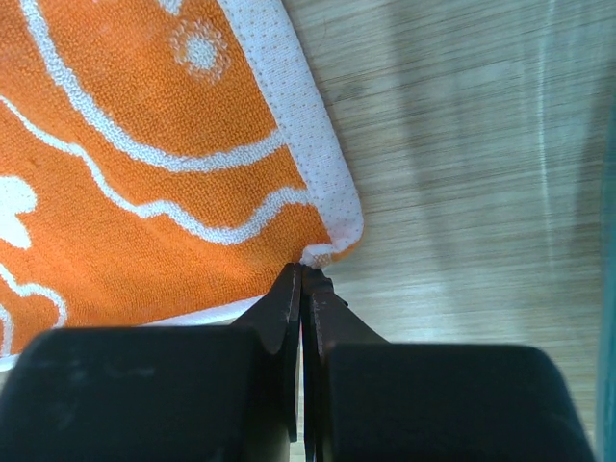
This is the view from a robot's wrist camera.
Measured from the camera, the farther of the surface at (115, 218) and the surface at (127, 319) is the surface at (127, 319).
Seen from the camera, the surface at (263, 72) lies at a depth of 5 inches.
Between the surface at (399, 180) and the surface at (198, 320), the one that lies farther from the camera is the surface at (198, 320).
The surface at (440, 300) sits 6 inches from the camera.
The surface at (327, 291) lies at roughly 5 inches from the camera.
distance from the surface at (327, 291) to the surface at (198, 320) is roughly 3 inches
